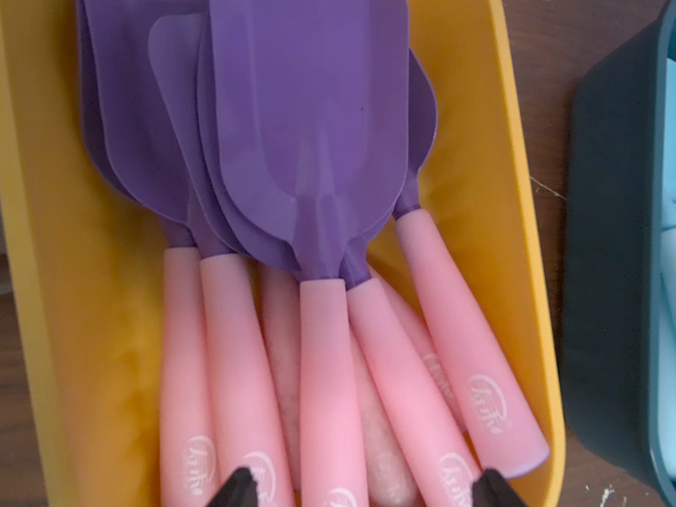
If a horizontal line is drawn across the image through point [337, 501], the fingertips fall above it.
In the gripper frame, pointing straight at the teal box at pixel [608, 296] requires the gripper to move down.
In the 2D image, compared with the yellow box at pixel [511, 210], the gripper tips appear lower.
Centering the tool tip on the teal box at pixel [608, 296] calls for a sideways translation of 13cm right.
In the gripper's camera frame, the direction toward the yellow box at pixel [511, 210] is up.
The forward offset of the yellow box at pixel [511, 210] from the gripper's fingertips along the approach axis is 8cm.
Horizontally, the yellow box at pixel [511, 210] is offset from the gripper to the right.
